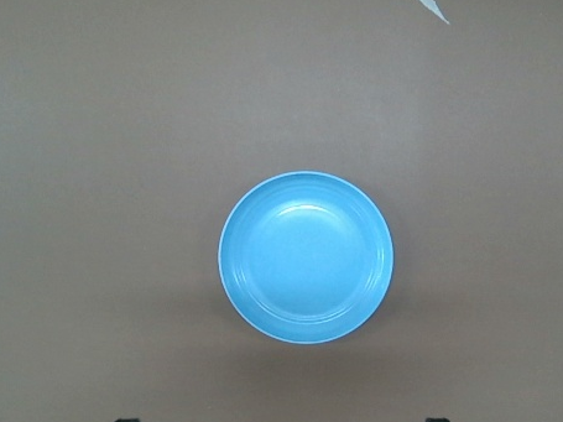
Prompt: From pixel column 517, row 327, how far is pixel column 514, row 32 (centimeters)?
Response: I'd say 33.9 cm.

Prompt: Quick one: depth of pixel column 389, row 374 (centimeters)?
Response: Looks like 55.7 cm.

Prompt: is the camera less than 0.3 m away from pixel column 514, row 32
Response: no

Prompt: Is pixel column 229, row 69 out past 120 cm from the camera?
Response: no

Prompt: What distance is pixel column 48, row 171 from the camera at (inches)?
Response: About 23.0 in.

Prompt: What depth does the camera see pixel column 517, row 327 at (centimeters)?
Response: I'd say 54.3 cm.

